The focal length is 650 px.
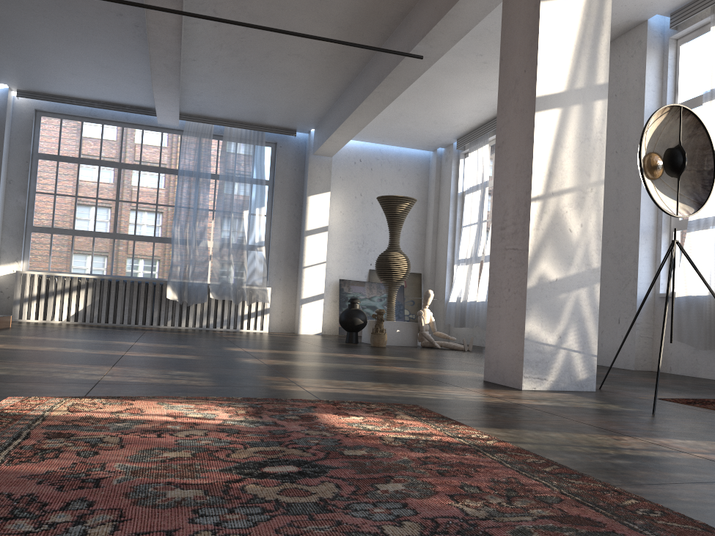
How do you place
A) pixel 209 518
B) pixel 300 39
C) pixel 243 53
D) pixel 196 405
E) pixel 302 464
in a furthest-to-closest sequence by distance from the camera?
1. pixel 243 53
2. pixel 300 39
3. pixel 196 405
4. pixel 302 464
5. pixel 209 518

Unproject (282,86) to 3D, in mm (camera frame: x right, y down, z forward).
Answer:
(-1180, -2863, 10417)

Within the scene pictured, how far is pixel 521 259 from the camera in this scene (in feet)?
14.7

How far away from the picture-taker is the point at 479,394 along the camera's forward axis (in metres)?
3.90

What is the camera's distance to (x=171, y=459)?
5.97ft

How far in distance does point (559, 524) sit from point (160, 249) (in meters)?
11.7

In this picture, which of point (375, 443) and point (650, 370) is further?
point (650, 370)

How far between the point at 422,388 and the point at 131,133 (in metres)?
9.93

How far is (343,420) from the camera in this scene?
8.56 ft

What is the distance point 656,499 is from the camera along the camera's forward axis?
1675 mm

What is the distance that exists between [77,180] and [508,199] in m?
9.55

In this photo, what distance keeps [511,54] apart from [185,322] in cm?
875

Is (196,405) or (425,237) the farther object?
(425,237)

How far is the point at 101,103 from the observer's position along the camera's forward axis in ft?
39.0

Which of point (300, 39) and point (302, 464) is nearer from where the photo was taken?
point (302, 464)

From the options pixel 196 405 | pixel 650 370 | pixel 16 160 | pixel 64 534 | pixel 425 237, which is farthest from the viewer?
pixel 425 237

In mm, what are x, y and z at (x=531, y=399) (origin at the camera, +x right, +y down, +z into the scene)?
(1025, 778, 3766)

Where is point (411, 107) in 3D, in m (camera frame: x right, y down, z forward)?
(0.90, -2.70, 10.96)

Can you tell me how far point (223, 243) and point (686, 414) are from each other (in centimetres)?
986

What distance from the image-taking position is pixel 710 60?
663 centimetres

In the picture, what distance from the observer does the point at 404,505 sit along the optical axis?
150cm

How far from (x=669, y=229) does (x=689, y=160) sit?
10.2ft

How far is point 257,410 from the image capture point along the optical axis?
274cm
